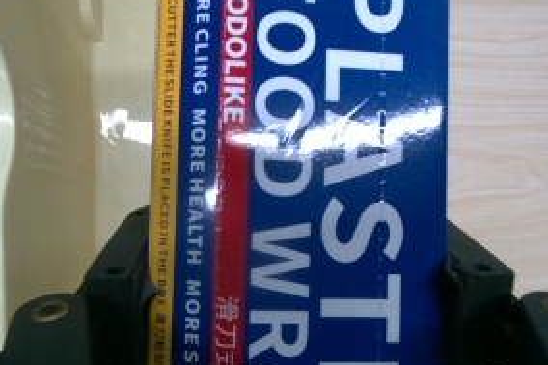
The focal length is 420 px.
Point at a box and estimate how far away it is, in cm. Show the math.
Pixel: (298, 250)
Endpoints: (150, 201), (444, 206)
Span in pixels = sqrt((444 - 150)^2 + (206 - 201)^2) = 294 px
True span ≈ 5.4 cm
Depth = focal length * true span / span in pixels = 420 * 5.4 / 294 = 7.7 cm
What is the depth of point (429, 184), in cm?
7.7
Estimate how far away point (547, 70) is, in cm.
38.8
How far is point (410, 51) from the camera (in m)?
0.079
